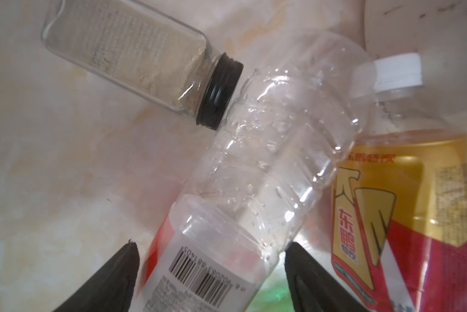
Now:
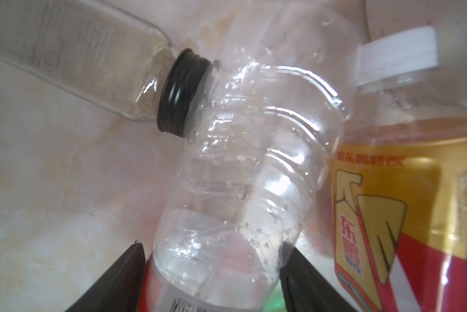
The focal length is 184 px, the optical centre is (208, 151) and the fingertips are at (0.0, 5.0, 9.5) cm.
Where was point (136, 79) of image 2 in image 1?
[178, 77]
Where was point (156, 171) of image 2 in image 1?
[175, 161]
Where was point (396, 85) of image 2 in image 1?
[389, 98]
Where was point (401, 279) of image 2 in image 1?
[390, 260]
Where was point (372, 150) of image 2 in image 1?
[369, 149]
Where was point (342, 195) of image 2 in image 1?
[342, 190]
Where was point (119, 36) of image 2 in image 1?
[171, 39]
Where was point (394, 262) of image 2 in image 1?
[385, 246]
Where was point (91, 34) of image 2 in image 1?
[148, 37]
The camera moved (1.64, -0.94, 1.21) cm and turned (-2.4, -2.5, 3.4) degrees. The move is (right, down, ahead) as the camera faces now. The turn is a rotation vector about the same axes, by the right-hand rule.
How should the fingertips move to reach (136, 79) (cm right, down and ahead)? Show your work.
Same point in image 1: (178, 77)
Lens distortion: small
With the camera's turn undone = (178, 77) rotated by (2.4, 2.5, -3.4) degrees = (181, 70)
Shift in x = 181 - 136 = 45 px
Pixels from centre = 181 - 208 = -27 px
Depth = (focal length × move right - pixels from centre × move ahead) / shift = (184 × 1.64 - (-27) × 1.21) / 45 = (301.76 - (-32.67)) / 45 = 334.43 / 45 = 7.4 cm
Right of the camera ≈ -2.9 cm
Down from the camera ≈ -2.7 cm
From the fingertips = (right, down, depth) - fingertips = (-2.9, -2.7, 7.4) - (0.0, 5.0, 9.5) = (-2.9, -7.7, -2.1) cm
Would closing now pinch that exact spot? no
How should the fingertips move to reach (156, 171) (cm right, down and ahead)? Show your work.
Same point in image 1: (175, 161)
Lens distortion: small
With the camera's turn undone = (175, 161) rotated by (2.4, 2.5, -3.4) degrees = (184, 155)
Shift in x = 184 - 156 = 28 px
Pixels from centre = 184 - 208 = -24 px
Depth = (focal length × move right - pixels from centre × move ahead) / shift = (184 × 1.64 - (-24) × 1.21) / 28 = (301.76 - (-29.04)) / 28 = 330.8 / 28 = 11.8 cm
Right of the camera = (x - centre x) × depth / focal length = (156 - 208) × 11.8 / 184 = -3.3 cm
Down from the camera = (y - centre y) × depth / focal length = (171 - 151) × 11.8 / 184 = 1.3 cm
From the fingertips = (right, down, depth) - fingertips = (-3.3, 1.3, 11.8) - (0.0, 5.0, 9.5) = (-3.3, -3.7, 2.3) cm
Would closing now pinch that exact spot? no
